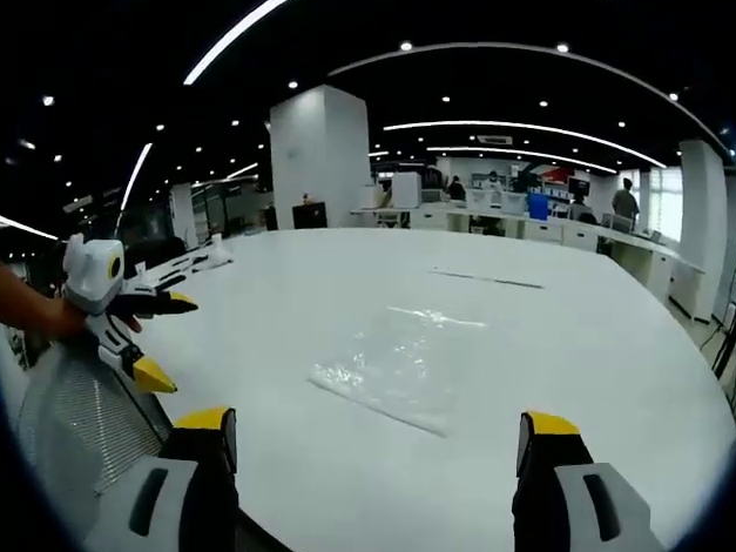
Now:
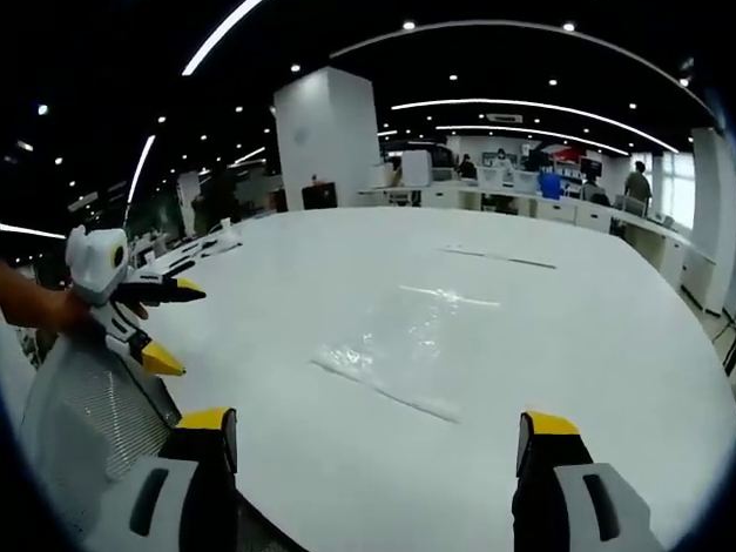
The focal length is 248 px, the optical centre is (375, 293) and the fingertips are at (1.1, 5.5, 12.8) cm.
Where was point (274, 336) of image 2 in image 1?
[266, 354]
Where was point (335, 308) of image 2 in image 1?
[326, 328]
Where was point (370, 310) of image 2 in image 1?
[360, 331]
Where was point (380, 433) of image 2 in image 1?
[373, 448]
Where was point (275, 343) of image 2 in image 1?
[267, 361]
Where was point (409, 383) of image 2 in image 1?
[400, 399]
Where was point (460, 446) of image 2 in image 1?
[451, 459]
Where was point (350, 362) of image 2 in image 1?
[341, 380]
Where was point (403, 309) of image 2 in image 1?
[391, 329]
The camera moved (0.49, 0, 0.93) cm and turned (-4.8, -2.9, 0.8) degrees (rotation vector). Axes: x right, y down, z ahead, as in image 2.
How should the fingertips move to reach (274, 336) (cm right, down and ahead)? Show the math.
Same point in image 1: (266, 354)
Lens distortion: small
Without the rotation = (266, 354) rotated by (4.8, 2.9, -0.8) degrees = (283, 333)
Disparity in x = 283 - 274 = 9 px, too small to triangulate
Depth by eye ≈ 32.2 cm
Right of the camera ≈ -14.1 cm
Down from the camera ≈ 6.0 cm
From the fingertips = (right, down, depth) - fingertips = (-14.1, 6.0, 32.2) - (1.1, 5.5, 12.8) = (-15.2, 0.5, 19.4) cm
Between the fingers? no
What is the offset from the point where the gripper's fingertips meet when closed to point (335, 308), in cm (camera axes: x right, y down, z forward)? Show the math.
Same point in image 1: (326, 328)
Lens distortion: small
Without the rotation = (326, 328) rotated by (4.8, 2.9, -0.8) degrees = (340, 307)
Disparity in x = 340 - 335 = 5 px, too small to triangulate
Depth by eye ≈ 37.9 cm
Right of the camera = (x - centre x) * depth / focal length = (335 - 375) * 37.9 / 248 = -6.1 cm
Down from the camera = (y - centre y) * depth / focal length = (308 - 293) * 37.9 / 248 = 2.3 cm
From the fingertips = (right, down, depth) - fingertips = (-6.1, 2.3, 37.9) - (1.1, 5.5, 12.8) = (-7.2, -3.2, 25.1) cm
Between the fingers? no
